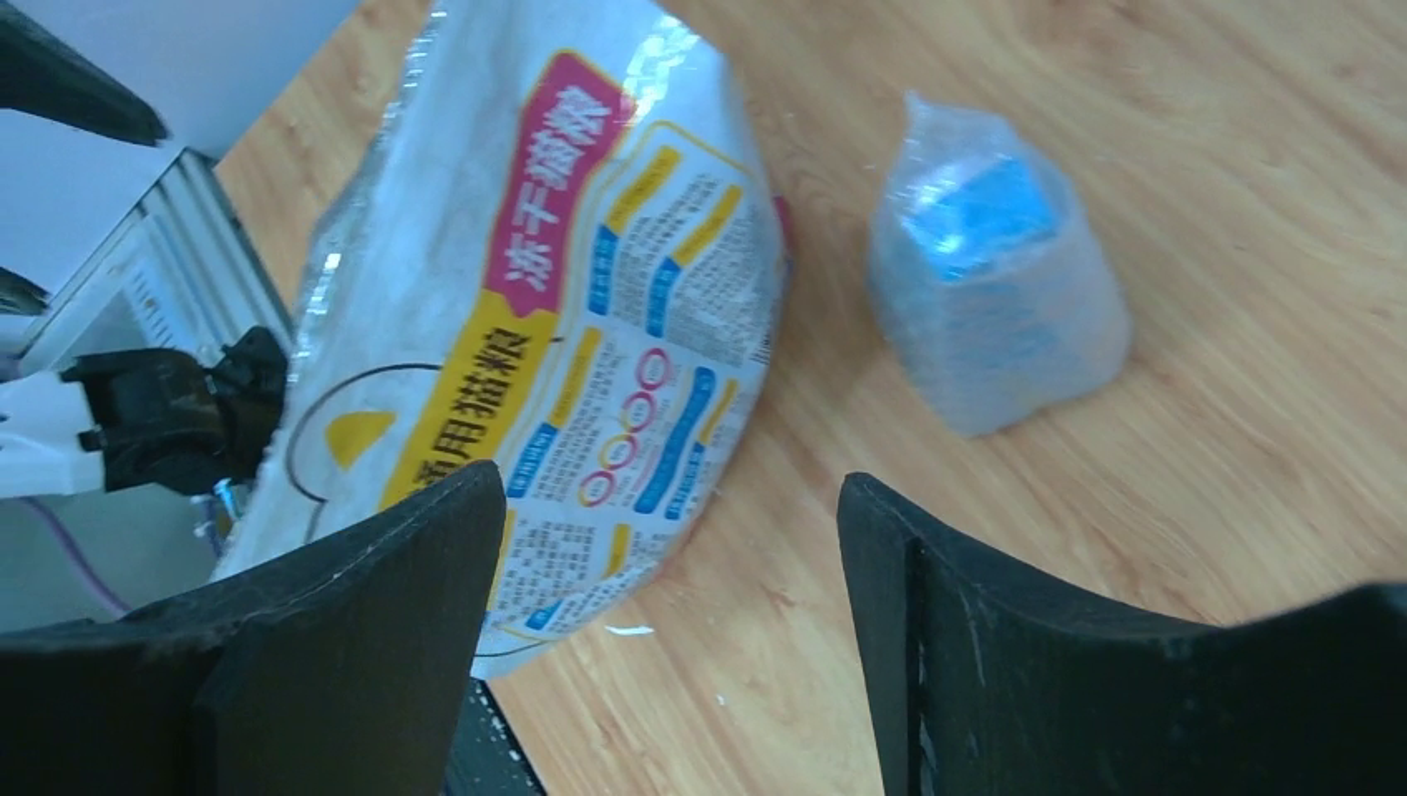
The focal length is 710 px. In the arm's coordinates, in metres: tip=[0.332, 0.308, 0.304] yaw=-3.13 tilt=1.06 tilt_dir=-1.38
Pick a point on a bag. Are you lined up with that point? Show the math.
Bag: pixel (540, 310)
Where the gripper would land if lowered vertically: (844, 497)
Gap right in the picture ≈ -0.070 m
Gap up in the picture ≈ 0.060 m
Picture right, in the arm's axes = (cos(yaw), sin(yaw)) = (cos(-3.13), sin(-3.13)) = (-1.000, -0.012)
Picture up, in the arm's axes = (-sin(yaw), cos(yaw)) = (0.012, -1.000)
Move = gap right × picture right + gap up × picture up = -0.070 × (-1.000, -0.012) + 0.060 × (0.012, -1.000) = (0.071, -0.059) m
Target = tip + move = (0.332, 0.308) + (0.071, -0.059) = (0.403, 0.249) m
Distance to move = √(0.071² + (-0.059)²) = 0.092 m
Lined up (within 0.02 m)? 0.092 ≥ 0.02, so no
